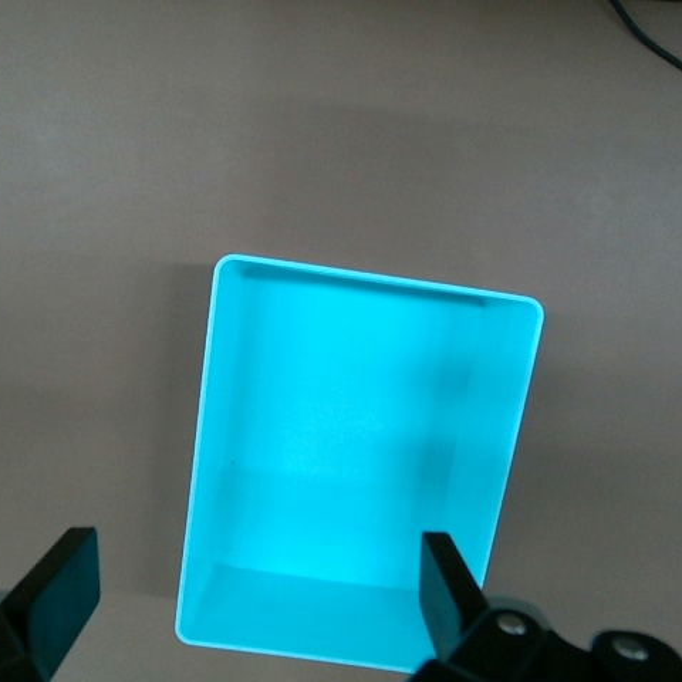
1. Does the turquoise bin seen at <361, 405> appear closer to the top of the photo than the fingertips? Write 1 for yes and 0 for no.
1
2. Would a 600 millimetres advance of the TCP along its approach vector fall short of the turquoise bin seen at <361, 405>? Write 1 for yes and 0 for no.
0
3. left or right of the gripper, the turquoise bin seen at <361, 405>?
right
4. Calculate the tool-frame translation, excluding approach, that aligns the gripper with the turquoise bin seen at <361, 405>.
right by 69 millimetres, then down by 35 millimetres
